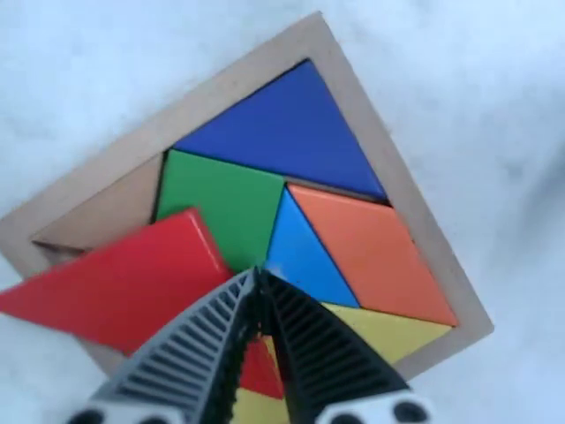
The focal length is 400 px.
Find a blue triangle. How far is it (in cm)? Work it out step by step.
Position in the image: (282, 124)
Edges: (279, 173), (307, 60)
Apparent size = √((307 - 279)² + (173 - 60)²) = 116 px
Physical size ≈ 3.4 cm
Depth = focal length · physical size / apparent size = 400 · 3.4 / 116 = 11.7 cm
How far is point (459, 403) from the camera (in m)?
0.151
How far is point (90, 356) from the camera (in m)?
0.137
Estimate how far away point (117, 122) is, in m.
0.126
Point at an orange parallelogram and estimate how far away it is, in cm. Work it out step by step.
Position in the image: (372, 253)
Edges: (341, 273), (409, 231)
Apparent size = √((409 - 341)² + (273 - 231)²) = 80 px
Physical size ≈ 2.6 cm
Depth = focal length · physical size / apparent size = 400 · 2.6 / 80 = 13.0 cm
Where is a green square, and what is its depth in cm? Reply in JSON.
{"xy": [217, 208], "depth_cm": 12.5}
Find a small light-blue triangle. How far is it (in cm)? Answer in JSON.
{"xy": [305, 256], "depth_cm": 13.0}
